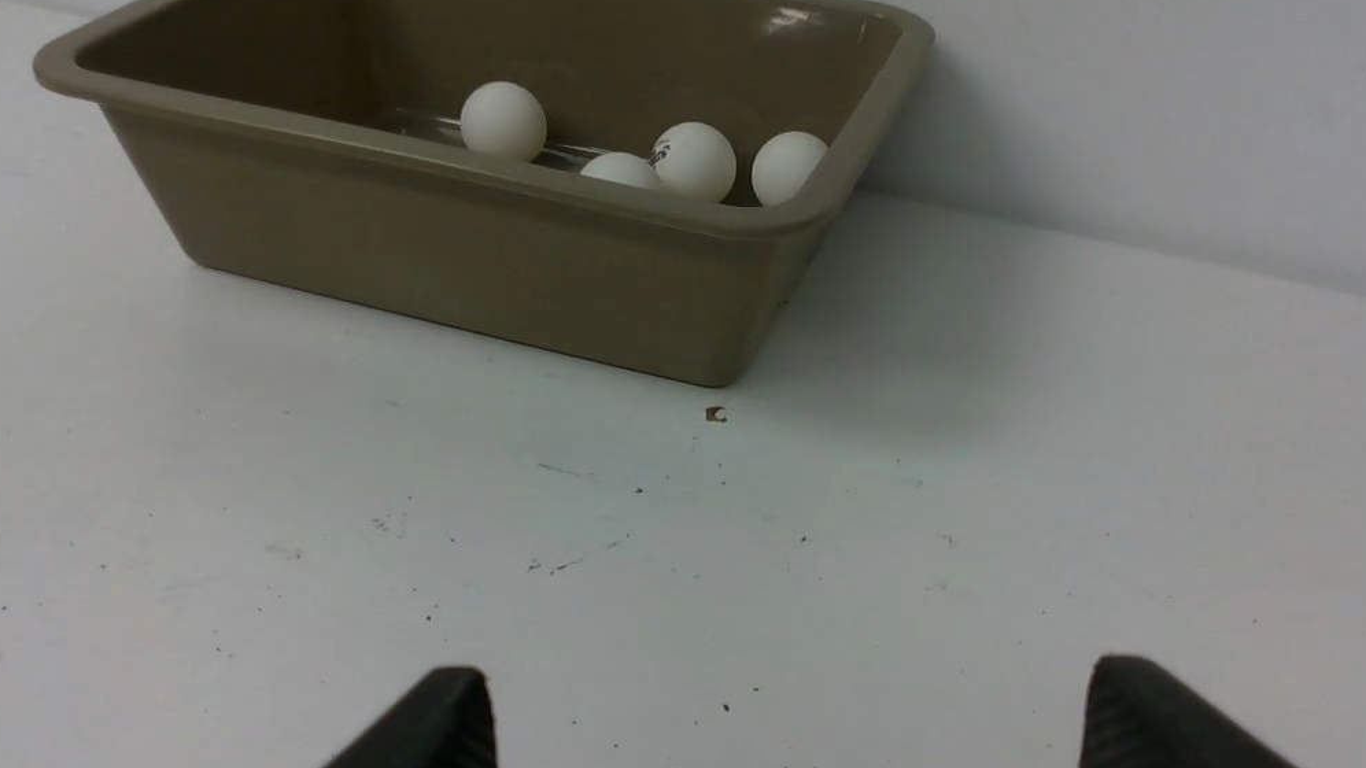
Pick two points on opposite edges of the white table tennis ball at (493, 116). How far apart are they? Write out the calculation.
Actual size ≈ 3.9 cm
Opposite edges: (463, 109), (545, 130)
Size in pixels = sqrt((545 - 463)^2 + (130 - 109)^2) = 85 px
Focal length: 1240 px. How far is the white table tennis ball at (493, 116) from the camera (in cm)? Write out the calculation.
Distance from the camera = focal length * actual size / size in pixels = 1240 * 3.9 / 85 = 56.9 cm
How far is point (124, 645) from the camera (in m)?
0.362
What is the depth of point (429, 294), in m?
0.483
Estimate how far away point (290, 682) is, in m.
0.356
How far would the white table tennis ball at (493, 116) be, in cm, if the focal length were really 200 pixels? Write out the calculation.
Distance from the camera = focal length * actual size / size in pixels = 200 * 3.9 / 85 = 9.2 cm
